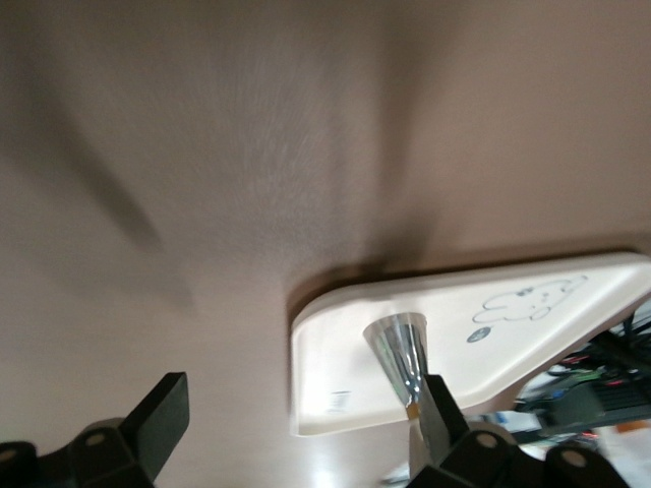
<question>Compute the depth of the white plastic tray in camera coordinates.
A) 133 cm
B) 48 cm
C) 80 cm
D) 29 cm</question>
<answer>D</answer>
